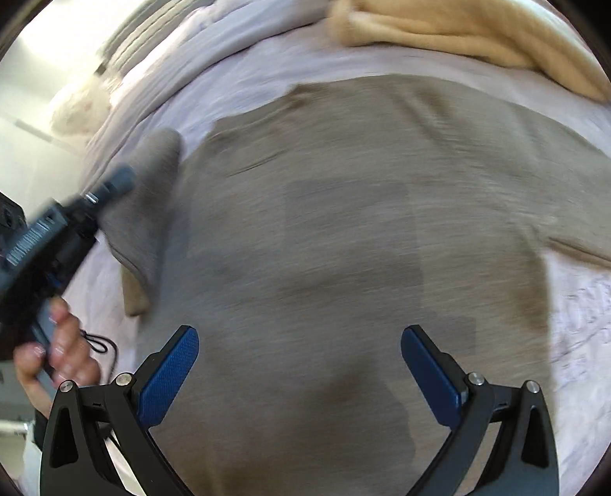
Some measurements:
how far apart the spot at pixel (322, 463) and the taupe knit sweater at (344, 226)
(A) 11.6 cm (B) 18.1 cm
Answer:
B
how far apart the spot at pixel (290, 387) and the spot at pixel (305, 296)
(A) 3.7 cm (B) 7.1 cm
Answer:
B
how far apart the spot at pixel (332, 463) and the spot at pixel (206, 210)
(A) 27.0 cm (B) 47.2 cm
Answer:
A
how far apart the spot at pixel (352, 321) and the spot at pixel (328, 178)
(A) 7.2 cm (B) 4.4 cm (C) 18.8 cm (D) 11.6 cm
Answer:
D
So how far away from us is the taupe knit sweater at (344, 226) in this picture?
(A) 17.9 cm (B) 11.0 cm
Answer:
A
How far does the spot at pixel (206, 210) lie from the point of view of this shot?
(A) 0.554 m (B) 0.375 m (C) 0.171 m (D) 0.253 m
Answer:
D
